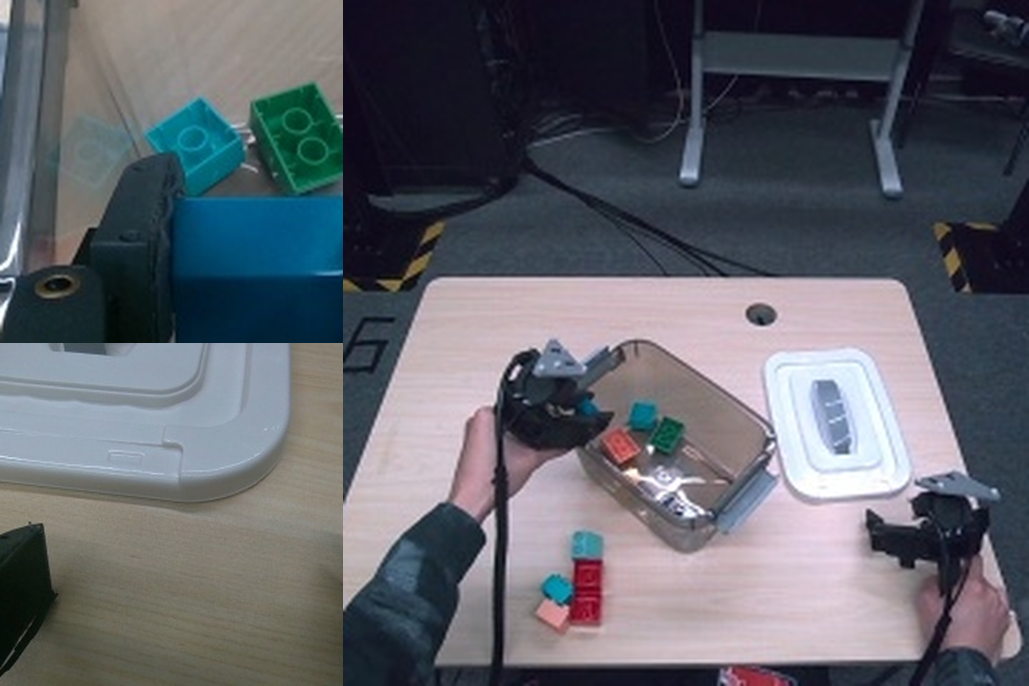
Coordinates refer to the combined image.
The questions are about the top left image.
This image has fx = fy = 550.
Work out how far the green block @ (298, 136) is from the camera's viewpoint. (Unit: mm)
around 232 millimeters

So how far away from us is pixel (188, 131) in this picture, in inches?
around 9.5 inches

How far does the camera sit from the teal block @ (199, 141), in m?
around 0.243 meters

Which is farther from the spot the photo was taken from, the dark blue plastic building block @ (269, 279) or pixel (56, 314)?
the dark blue plastic building block @ (269, 279)

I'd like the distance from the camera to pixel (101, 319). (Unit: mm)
around 67 millimeters

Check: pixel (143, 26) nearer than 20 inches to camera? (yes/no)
yes

